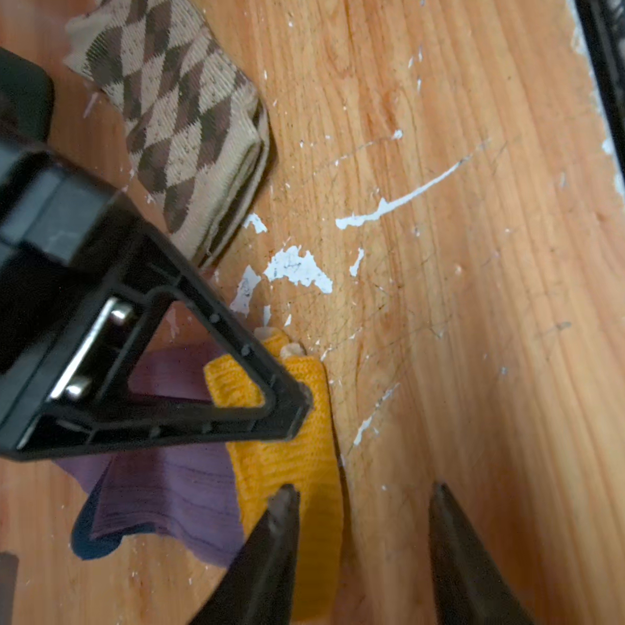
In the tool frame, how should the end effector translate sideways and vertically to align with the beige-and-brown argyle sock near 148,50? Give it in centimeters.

11.8 left, 11.8 up

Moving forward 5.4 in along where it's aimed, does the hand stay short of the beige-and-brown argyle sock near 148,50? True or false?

true

